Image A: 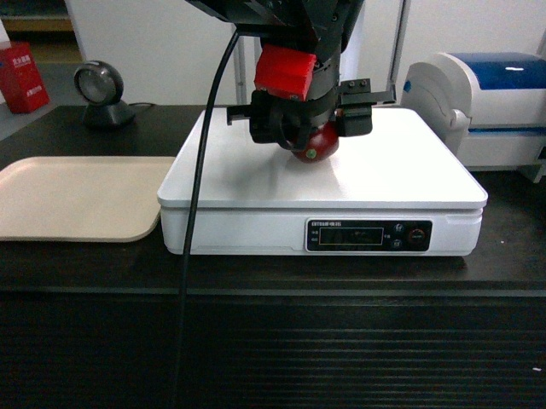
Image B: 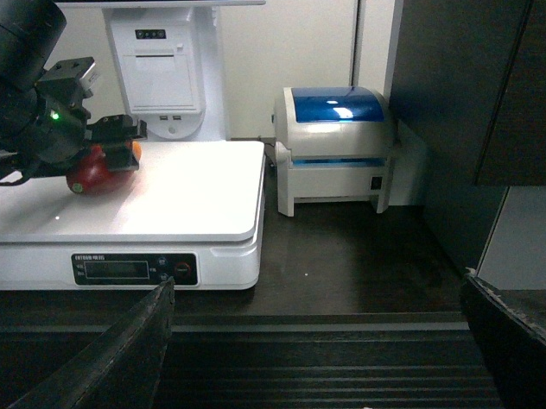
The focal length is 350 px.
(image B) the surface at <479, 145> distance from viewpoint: 262 mm
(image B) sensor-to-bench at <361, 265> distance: 440 mm
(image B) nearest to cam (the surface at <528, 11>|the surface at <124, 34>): the surface at <528, 11>
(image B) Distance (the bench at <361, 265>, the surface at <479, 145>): 221 mm
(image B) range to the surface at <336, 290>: 400 mm
